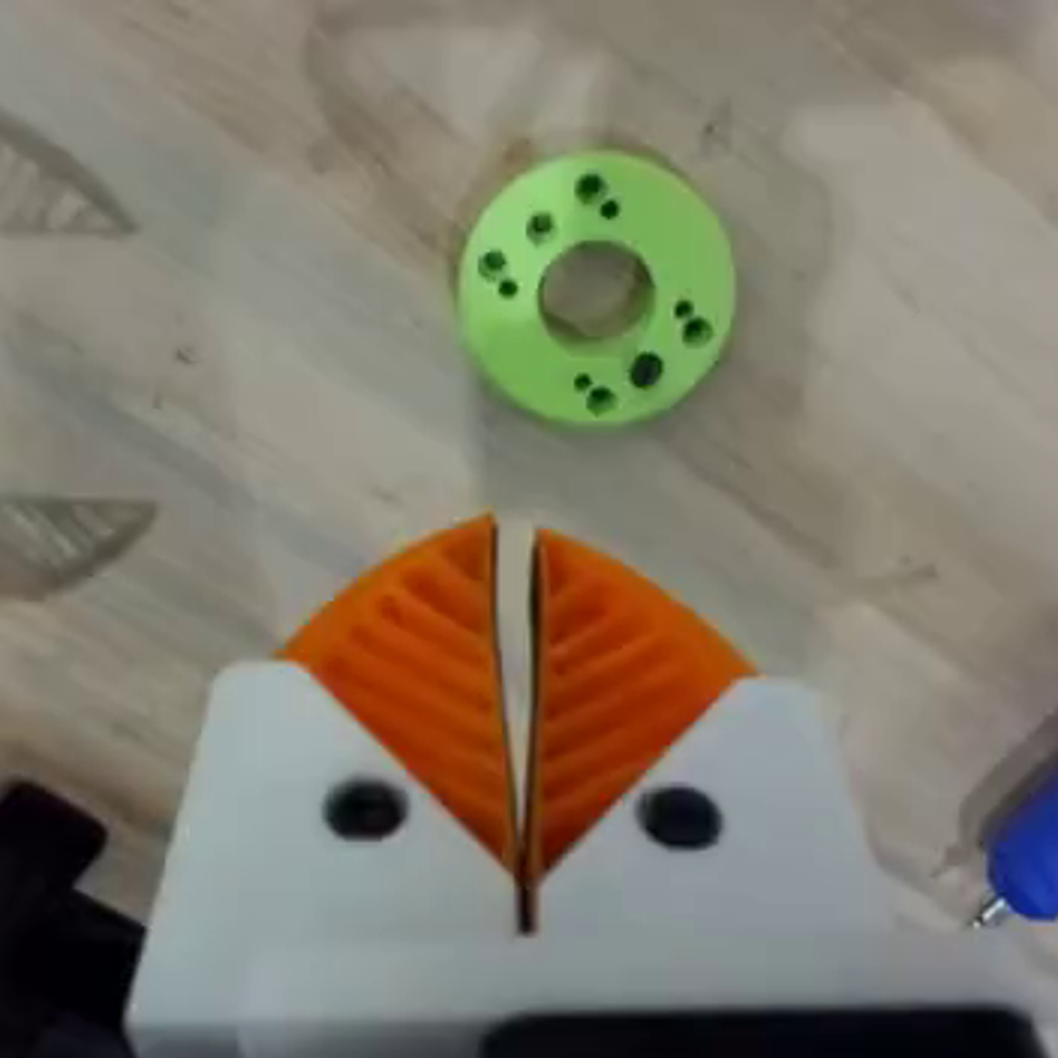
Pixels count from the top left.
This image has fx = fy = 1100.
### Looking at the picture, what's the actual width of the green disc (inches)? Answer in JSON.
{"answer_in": 3.3}

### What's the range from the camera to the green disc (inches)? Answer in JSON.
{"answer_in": 13.2}

